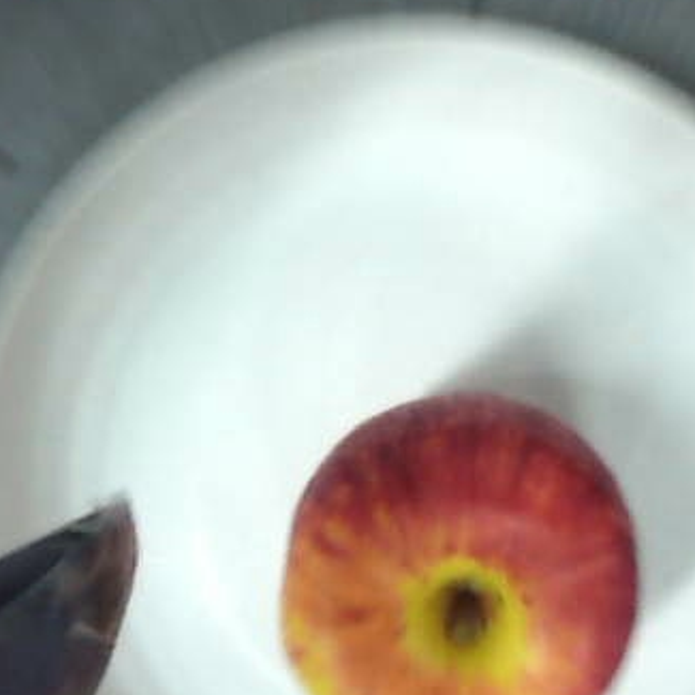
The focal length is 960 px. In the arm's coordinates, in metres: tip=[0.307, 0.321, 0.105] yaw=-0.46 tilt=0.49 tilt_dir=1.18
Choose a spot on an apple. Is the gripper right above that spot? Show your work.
Apple: pixel (460, 589)
Spot straight below the gripper: (478, 516)
Error right in the image ≈ -0.003 m
Error up in the image ≈ -0.014 m
Image right, in the arm's axes = (cos(yaw), sin(yaw)) = (cos(-0.46), sin(-0.46)) = (0.896, -0.444)
Image up, in the arm's axes = (-sin(yaw), cos(yaw)) = (0.444, 0.896)
Move = error right * image right + error up * image up = -0.003 * (0.896, -0.444) + (-0.014) * (0.444, 0.896) = (-0.009, -0.011) m
Target = tip + move = (0.307, 0.321) + (-0.009, -0.011) = (0.298, 0.310) m
Distance to move = sqrt((-0.009)^2 + (-0.011)^2) = 0.014 m
Lined up (within 0.02 m)? 0.014 < 0.02, so yes
